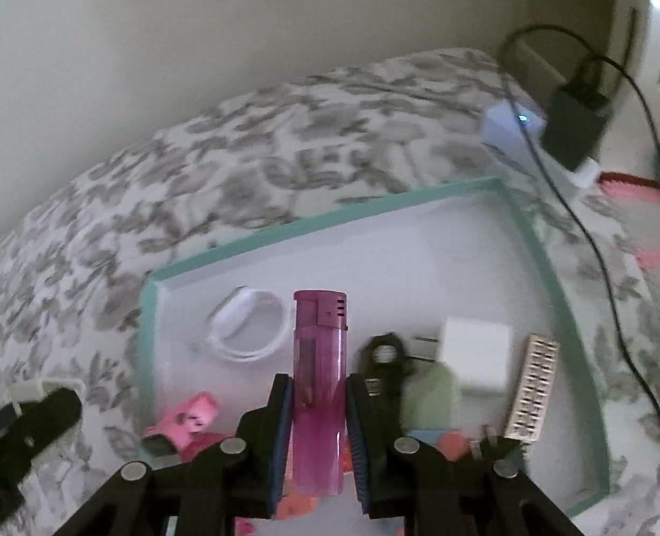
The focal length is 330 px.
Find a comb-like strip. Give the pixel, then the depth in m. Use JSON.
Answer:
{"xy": [533, 386], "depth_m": 0.158}

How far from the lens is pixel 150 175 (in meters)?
0.367

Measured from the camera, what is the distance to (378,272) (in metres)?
0.231

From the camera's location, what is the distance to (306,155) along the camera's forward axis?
0.973ft

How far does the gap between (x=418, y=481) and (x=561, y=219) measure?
25.3cm

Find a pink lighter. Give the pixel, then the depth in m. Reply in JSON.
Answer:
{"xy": [318, 386], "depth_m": 0.109}

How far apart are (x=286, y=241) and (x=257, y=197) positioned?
0.249ft

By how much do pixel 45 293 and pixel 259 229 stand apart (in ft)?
1.107

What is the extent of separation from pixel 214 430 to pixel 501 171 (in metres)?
0.312

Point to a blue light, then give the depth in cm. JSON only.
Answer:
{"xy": [514, 122], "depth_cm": 24.5}

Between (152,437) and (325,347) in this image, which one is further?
(152,437)

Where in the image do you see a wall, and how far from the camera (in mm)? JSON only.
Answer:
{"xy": [202, 29], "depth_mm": 344}

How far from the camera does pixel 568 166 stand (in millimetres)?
207

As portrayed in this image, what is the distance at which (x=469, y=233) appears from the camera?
230mm

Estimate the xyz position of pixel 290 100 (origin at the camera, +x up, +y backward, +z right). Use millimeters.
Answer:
(209, -368, -46)

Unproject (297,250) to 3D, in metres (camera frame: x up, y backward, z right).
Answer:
(0.013, -0.253, -0.025)

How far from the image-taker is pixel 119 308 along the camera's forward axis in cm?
27.7

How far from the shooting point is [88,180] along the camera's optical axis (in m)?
0.429

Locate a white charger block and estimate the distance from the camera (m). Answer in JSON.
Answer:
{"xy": [474, 354], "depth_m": 0.165}

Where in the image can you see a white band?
(247, 330)

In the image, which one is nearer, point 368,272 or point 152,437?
point 152,437

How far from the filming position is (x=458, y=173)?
0.859 feet

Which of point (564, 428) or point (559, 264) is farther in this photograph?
point (559, 264)
